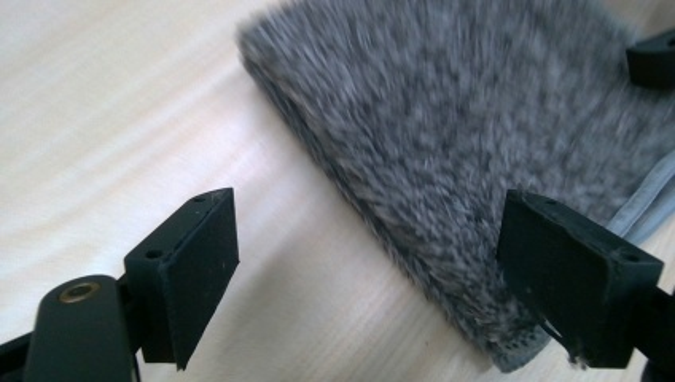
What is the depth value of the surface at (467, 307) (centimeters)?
9.1 cm or so.
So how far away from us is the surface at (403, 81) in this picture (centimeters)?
Approximately 11.1 cm.
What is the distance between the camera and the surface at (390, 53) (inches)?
Around 4.5 in.
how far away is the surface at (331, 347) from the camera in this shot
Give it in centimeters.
Looks like 10.9 cm.
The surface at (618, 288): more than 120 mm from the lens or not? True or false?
False.
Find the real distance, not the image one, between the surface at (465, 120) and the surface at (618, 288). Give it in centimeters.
I'd say 6.2 cm.
